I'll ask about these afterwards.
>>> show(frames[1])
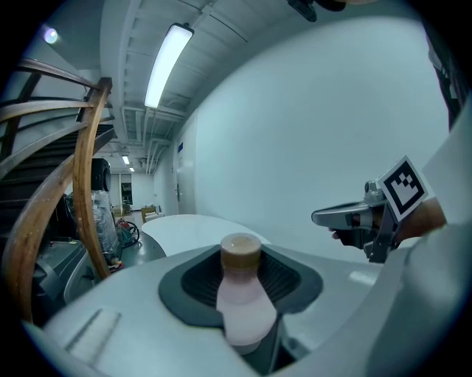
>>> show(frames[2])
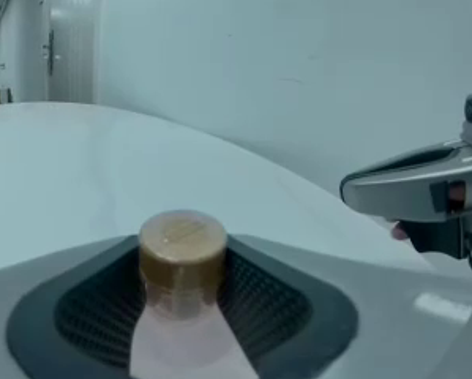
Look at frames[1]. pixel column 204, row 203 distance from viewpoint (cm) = 116.0
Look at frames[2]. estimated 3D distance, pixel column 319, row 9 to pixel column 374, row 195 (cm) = 37.5
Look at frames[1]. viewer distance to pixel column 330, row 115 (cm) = 36.0
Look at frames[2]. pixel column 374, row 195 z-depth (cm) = 17.2
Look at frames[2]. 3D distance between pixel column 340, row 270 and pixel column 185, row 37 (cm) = 59.8
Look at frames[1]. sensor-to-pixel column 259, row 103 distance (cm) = 61.4
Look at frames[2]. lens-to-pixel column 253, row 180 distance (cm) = 40.8
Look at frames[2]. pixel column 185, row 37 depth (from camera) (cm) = 52.5
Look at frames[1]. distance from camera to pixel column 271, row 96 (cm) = 54.7
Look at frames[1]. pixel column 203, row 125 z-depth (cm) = 110.8
